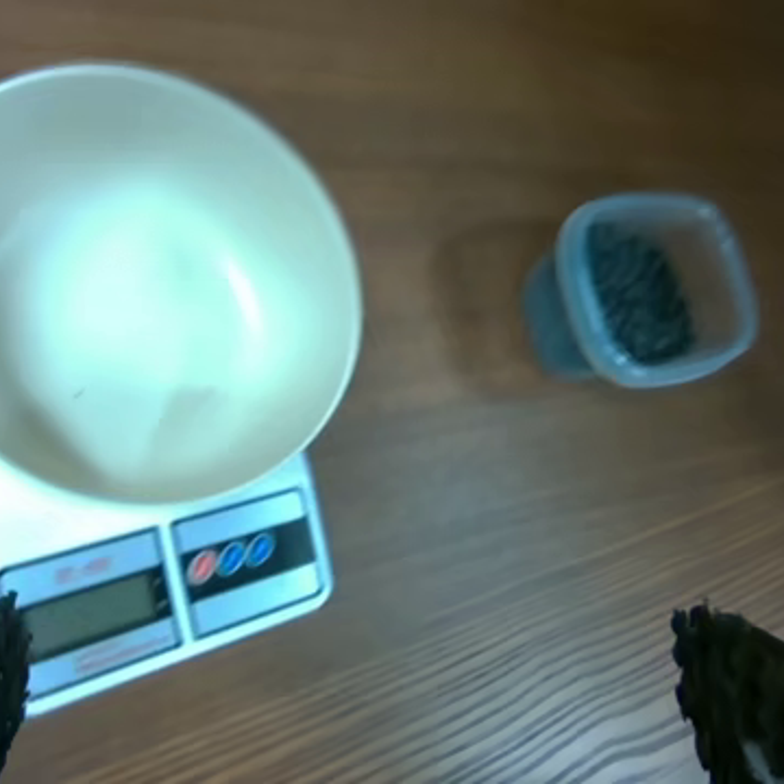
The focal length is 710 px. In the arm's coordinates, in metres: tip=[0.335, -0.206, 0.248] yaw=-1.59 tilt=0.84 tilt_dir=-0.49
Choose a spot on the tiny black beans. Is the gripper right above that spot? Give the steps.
Tiny black beans: pixel (634, 295)
Going straight down, the gripper lands at: (109, 604)
Gap right in the picture ≈ 0.290 m
Gap up in the picture ≈ 0.191 m
Picture right, in the arm's axes = (cos(yaw), sin(yaw)) = (cos(-1.59), sin(-1.59)) = (-0.019, -1.000)
Picture up, in the arm's axes = (-sin(yaw), cos(yaw)) = (1.000, -0.019)
Move = gap right · picture right + gap up · picture up = 0.290 · (-0.019, -1.000) + 0.191 · (1.000, -0.019) = (0.185, -0.294) m
New position = tip + move = (0.335, -0.206) + (0.185, -0.294) = (0.520, -0.500) m
Length of the move = √(0.185² + (-0.294)²) = 0.347 m
Lined up (within 0.02 m)? 0.347 ≥ 0.02, so no
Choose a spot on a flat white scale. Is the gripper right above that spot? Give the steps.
Flat white scale: pixel (249, 554)
Going straight down, the gripper lands at: (109, 604)
Gap right in the picture ≈ 0.061 m
Gap up in the picture ≈ 0.024 m
Picture right, in the arm's axes = (cos(yaw), sin(yaw)) = (cos(-1.59), sin(-1.59)) = (-0.019, -1.000)
Picture up, in the arm's axes = (-sin(yaw), cos(yaw)) = (1.000, -0.019)
Move = gap right · picture right + gap up · picture up = 0.061 · (-0.019, -1.000) + 0.024 · (1.000, -0.019) = (0.023, -0.061) m
New position = tip + move = (0.335, -0.206) + (0.023, -0.061) = (0.358, -0.267) m
Length of the move = √(0.023² + (-0.061)²) = 0.065 m
Lined up (within 0.02 m)? 0.065 ≥ 0.02, so no
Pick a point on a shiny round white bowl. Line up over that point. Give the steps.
Shiny round white bowl: pixel (109, 286)
Going straight down, the gripper lands at: (109, 604)
Gap right in the picture ≈ -0.018 m
Gap up in the picture ≈ 0.135 m
Picture right, in the arm's axes = (cos(yaw), sin(yaw)) = (cos(-1.59), sin(-1.59)) = (-0.019, -1.000)
Picture up, in the arm's axes = (-sin(yaw), cos(yaw)) = (1.000, -0.019)
Move = gap right · picture right + gap up · picture up = -0.018 · (-0.019, -1.000) + 0.135 · (1.000, -0.019) = (0.135, 0.015) m
New position = tip + move = (0.335, -0.206) + (0.135, 0.015) = (0.470, -0.191) m
Length of the move = √(0.135² + 0.015²) = 0.136 m
Already lined up (within 0.02 m)? 0.136 ≥ 0.02, so no
